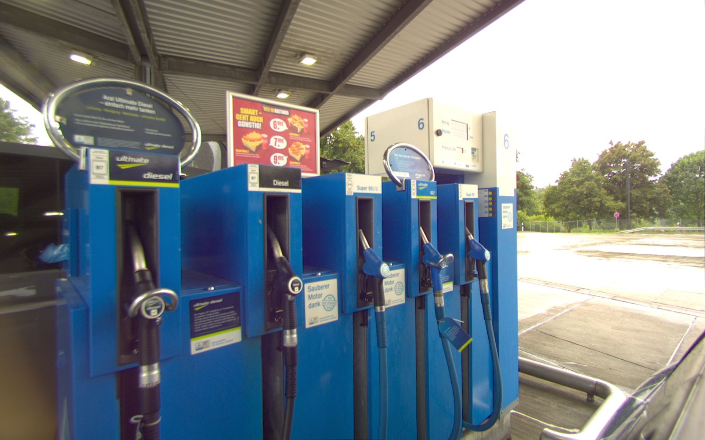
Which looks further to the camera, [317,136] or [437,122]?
[437,122]

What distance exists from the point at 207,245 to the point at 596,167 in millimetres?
59615

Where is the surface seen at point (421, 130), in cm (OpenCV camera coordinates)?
(39, -43, 191)

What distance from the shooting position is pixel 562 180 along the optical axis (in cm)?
5125

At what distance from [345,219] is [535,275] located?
28.6 ft

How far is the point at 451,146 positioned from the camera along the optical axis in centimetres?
207

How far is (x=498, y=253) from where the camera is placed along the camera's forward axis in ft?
50.4

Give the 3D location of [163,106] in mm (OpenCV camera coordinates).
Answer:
(-519, -297, 1028)

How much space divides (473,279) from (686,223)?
209ft

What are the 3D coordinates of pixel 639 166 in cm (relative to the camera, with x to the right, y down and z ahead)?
(4382, -718, 5476)

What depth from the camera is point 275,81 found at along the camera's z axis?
152 centimetres

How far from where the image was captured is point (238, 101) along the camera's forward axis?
1466mm

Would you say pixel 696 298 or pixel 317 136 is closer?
pixel 317 136

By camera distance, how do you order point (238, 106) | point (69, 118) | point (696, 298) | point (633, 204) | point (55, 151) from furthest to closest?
1. point (633, 204)
2. point (69, 118)
3. point (696, 298)
4. point (55, 151)
5. point (238, 106)

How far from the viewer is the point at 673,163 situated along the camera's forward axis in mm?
51566

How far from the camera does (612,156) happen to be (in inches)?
1951

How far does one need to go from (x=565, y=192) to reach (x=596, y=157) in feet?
19.3

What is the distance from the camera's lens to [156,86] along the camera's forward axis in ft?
3.30

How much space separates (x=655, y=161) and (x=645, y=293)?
176 feet

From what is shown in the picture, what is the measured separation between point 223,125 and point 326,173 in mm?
591

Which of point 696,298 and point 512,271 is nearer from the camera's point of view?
point 696,298

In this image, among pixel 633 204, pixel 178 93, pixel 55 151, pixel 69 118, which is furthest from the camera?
pixel 633 204

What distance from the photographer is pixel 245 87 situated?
1404 mm
